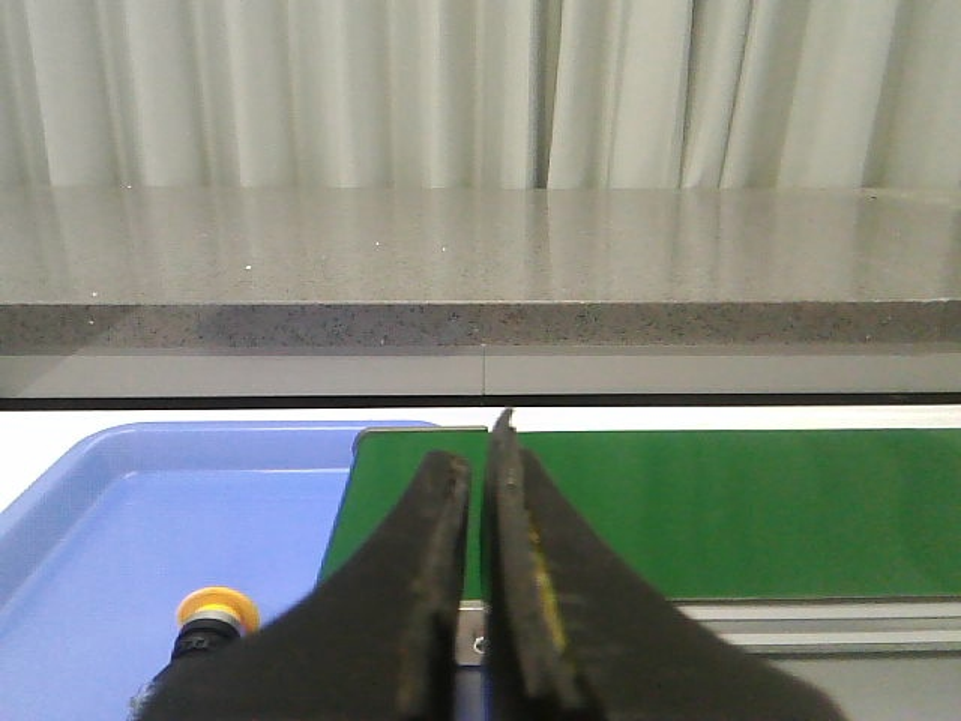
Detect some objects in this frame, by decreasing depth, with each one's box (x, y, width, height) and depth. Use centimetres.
1. white curtain: [0, 0, 961, 188]; 113.1 cm
2. blue plastic tray: [0, 421, 425, 300]; 43.5 cm
3. green board: [324, 430, 637, 169]; 35.8 cm
4. yellow and black cylinder: [129, 586, 131, 135]; 34.1 cm

